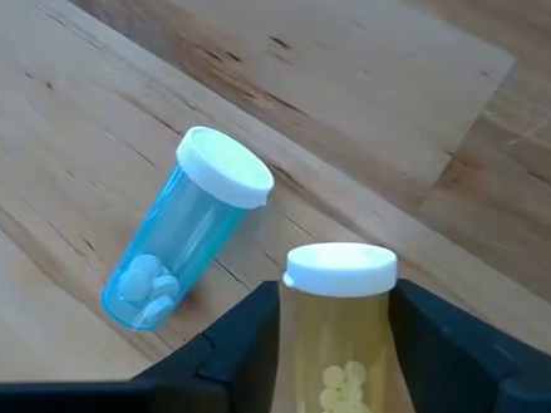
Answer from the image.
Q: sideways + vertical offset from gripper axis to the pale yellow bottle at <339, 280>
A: 0 cm to the left and 1 cm up to line up with the pale yellow bottle at <339, 280>.
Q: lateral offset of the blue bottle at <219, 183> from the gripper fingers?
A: My estimate is 3 cm to the left.
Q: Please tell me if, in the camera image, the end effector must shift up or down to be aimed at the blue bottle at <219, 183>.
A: Up from the camera's view.
